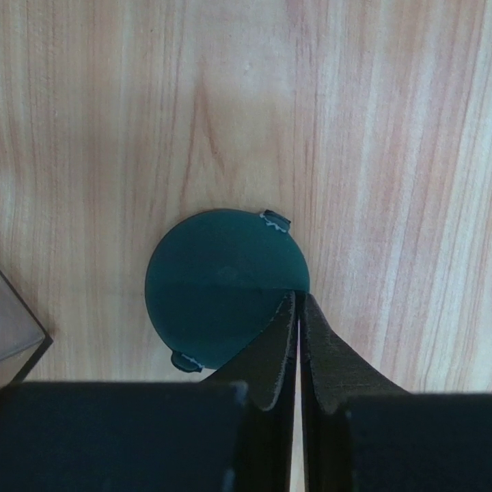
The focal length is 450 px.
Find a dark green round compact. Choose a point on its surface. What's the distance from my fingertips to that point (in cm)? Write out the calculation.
Where the fingertips would meet: pixel (300, 307), depth ≈ 14.9 cm
Dark green round compact: pixel (228, 262), depth ≈ 14.1 cm
Forward = object depth - fingertip depth = 14.1 - 14.9 = -0.8 cm
Right of the fingertips ≈ -2.3 cm
Down from the fingertips ≈ -1.5 cm
Total distance = √(forward² + right² + down²) = √((-0.8)² + (-2.3)² + (-1.5)²) = 2.9 cm
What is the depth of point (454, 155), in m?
0.143
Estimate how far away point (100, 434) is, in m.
0.031
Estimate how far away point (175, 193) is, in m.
0.138
